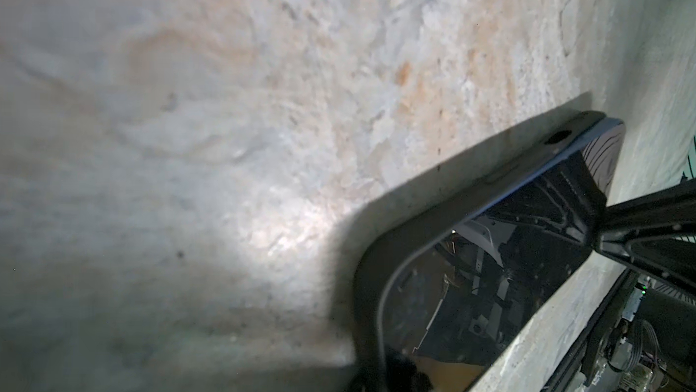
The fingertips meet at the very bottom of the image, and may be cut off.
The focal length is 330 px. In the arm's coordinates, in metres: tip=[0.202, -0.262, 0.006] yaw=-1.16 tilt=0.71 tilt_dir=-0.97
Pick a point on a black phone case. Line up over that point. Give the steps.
Black phone case: pixel (370, 284)
Where the gripper would land: (383, 390)
Error right in the image: about -0.006 m
Error up in the image: about 0.038 m
Image right, in the arm's axes = (cos(yaw), sin(yaw)) = (cos(-1.16), sin(-1.16)) = (0.399, -0.917)
Image up, in the arm's axes = (-sin(yaw), cos(yaw)) = (0.917, 0.399)
Move = error right * image right + error up * image up = -0.006 * (0.399, -0.917) + 0.038 * (0.917, 0.399) = (0.032, 0.021) m
Goal = tip + move = (0.202, -0.262) + (0.032, 0.021) = (0.234, -0.241) m
Length of the move = sqrt(0.032^2 + 0.021^2) = 0.038 m
Lined up before moving (within 0.02 m)? 0.038 >= 0.02, so no
